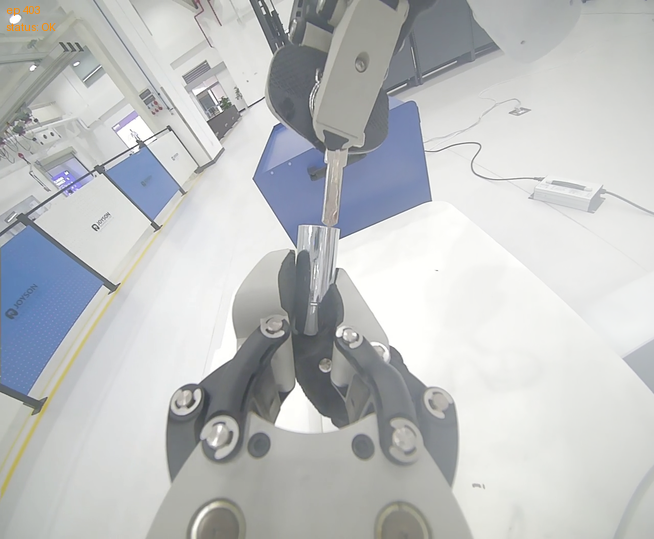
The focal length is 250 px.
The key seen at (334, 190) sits eleven centimetres from the camera.
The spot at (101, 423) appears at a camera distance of one hundred forty-four centimetres.
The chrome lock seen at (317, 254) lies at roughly eleven centimetres from the camera.
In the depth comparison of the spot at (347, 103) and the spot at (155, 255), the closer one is the spot at (347, 103).
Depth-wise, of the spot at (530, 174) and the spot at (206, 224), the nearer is the spot at (530, 174).
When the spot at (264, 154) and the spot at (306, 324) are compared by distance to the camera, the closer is the spot at (306, 324).
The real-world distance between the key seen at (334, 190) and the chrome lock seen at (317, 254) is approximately three centimetres.
